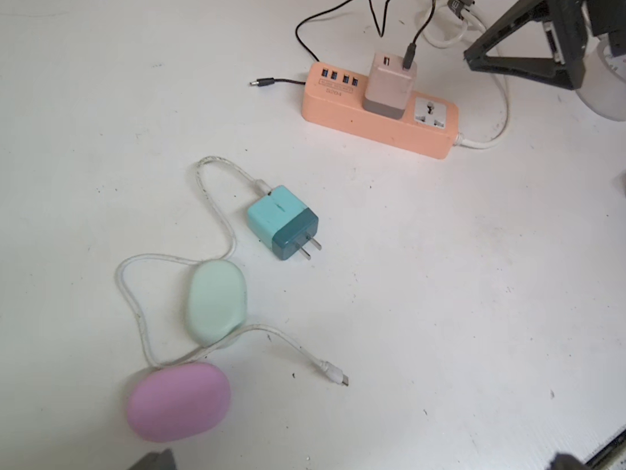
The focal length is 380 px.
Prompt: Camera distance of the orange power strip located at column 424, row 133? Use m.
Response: 0.379 meters

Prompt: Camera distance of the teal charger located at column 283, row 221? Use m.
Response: 0.301 meters

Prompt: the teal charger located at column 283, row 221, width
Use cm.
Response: 4.9 centimeters

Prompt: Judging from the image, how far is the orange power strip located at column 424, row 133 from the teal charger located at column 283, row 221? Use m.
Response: 0.171 meters

